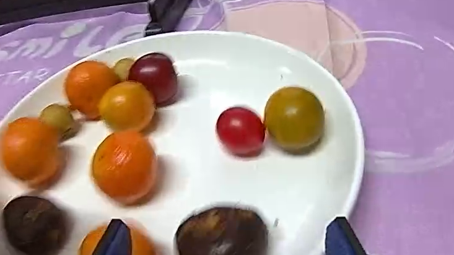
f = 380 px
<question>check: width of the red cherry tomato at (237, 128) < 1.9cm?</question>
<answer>no</answer>
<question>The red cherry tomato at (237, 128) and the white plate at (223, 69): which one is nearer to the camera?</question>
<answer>the red cherry tomato</answer>
